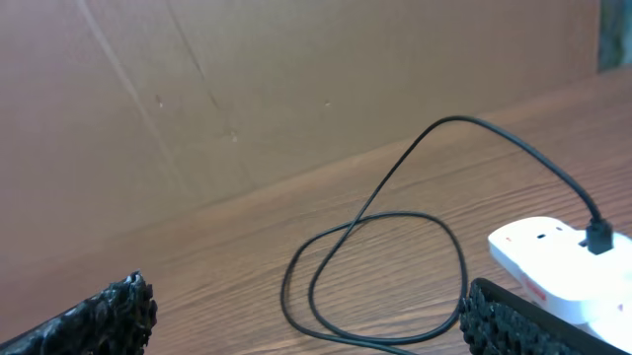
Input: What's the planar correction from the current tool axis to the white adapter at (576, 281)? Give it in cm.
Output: It's 17.1 centimetres right and 7.8 centimetres down.
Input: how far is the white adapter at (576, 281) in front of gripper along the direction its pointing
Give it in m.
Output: 0.089 metres.
